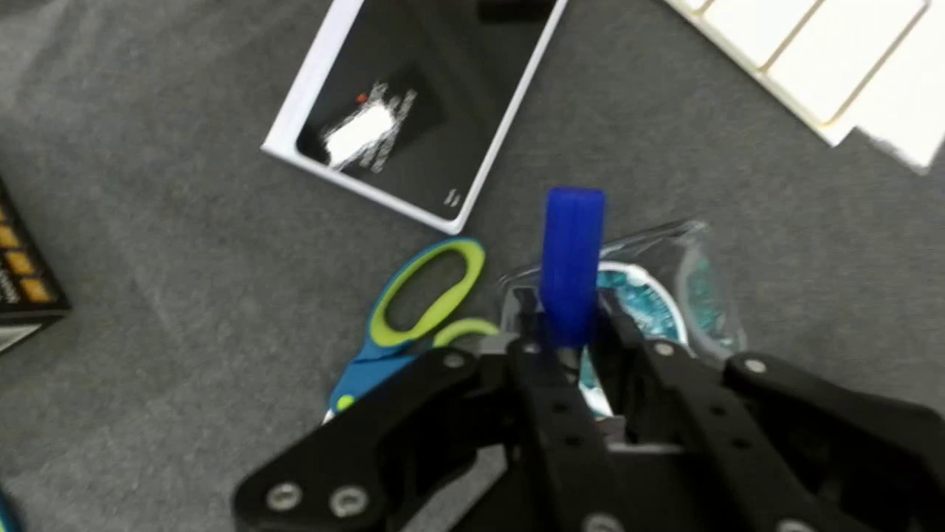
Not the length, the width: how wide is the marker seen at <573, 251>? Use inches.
Somewhere near 0.7 in.
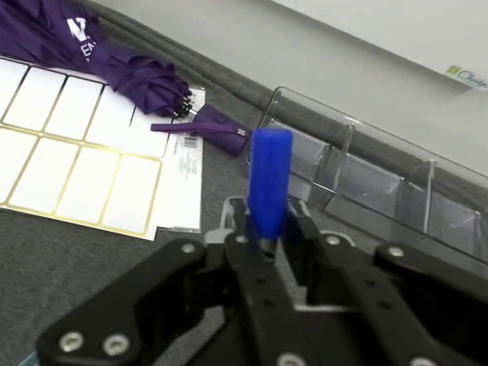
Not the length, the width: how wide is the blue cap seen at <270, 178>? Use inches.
Somewhere near 0.6 in.
